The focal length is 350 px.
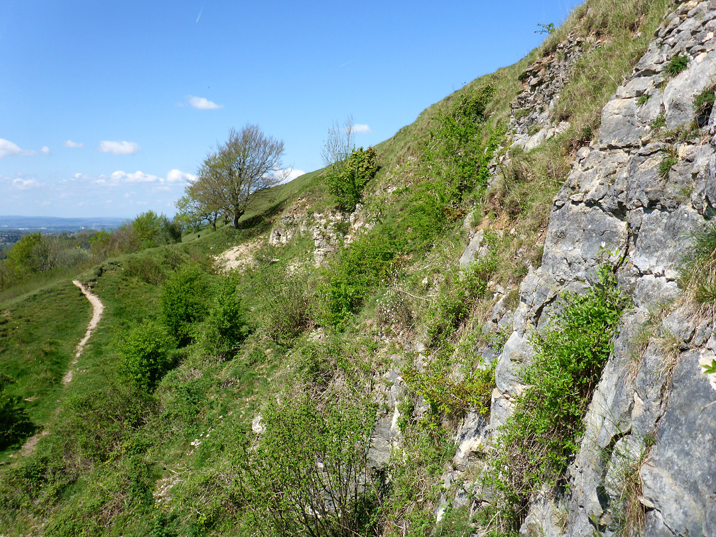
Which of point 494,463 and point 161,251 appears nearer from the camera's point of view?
point 494,463

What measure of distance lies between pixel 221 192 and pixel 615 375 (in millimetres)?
38359

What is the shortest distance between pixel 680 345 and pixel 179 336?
2109 cm

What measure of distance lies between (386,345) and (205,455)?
681cm

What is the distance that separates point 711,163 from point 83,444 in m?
17.1

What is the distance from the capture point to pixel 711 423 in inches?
102

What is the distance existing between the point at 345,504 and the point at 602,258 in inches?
233

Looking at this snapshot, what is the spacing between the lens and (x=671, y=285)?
3.50 metres

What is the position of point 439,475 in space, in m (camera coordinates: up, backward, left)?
(-3.43, -5.80, -1.36)

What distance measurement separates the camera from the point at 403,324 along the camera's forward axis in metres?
9.02

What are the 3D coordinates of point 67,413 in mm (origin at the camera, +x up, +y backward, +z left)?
(-5835, -14062, 11682)

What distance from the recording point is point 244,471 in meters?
7.90

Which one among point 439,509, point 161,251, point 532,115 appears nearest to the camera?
point 439,509

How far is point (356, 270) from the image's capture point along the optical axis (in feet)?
42.3

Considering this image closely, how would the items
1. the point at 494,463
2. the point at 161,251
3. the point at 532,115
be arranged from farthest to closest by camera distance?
the point at 161,251
the point at 532,115
the point at 494,463

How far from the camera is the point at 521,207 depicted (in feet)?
24.2

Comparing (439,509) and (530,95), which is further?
(530,95)

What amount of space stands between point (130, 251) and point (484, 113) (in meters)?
44.7

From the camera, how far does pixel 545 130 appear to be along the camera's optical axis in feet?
27.3

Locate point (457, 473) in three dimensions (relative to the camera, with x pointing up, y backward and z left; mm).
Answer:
(-3267, -5559, -1578)

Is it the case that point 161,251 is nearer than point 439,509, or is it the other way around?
point 439,509

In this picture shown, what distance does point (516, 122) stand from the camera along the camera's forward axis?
10.5m

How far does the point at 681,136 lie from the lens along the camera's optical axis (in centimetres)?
405
